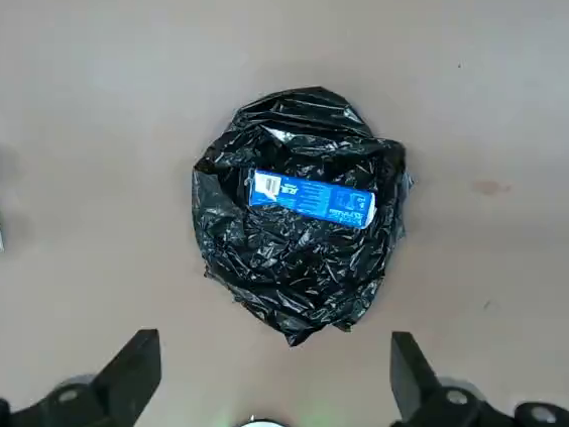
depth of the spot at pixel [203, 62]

589 millimetres

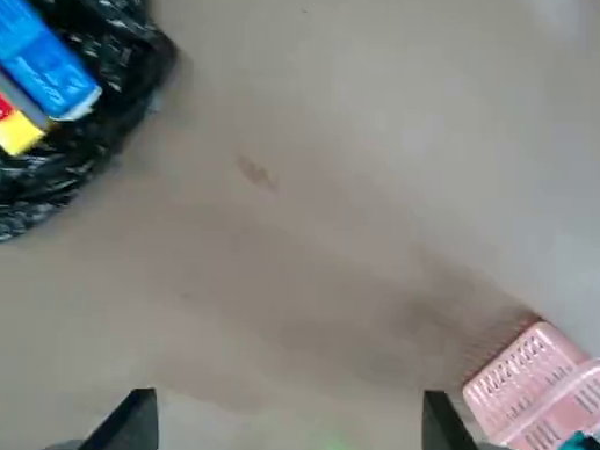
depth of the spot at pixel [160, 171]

555 millimetres

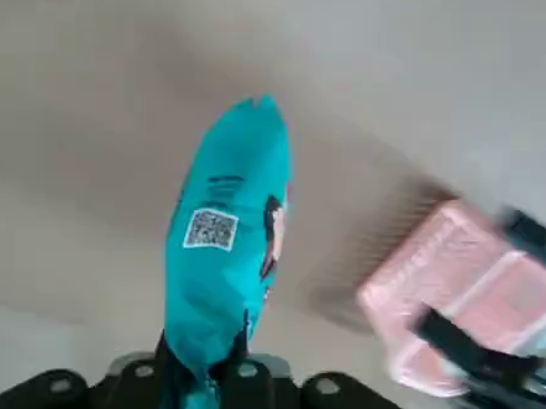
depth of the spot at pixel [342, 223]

726 millimetres

